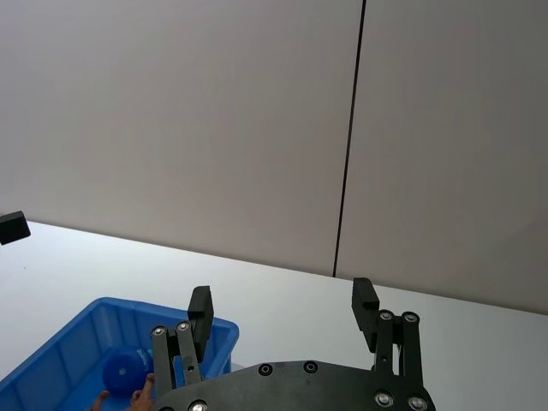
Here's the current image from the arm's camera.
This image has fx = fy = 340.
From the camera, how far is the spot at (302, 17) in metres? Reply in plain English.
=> From the viewpoint of this photo, the spot at (302, 17) is 0.440 meters away.
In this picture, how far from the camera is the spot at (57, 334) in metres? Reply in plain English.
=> The spot at (57, 334) sits 0.343 meters from the camera.
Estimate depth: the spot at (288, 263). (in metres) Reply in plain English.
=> Measured from the camera, the spot at (288, 263) is 0.597 meters away.
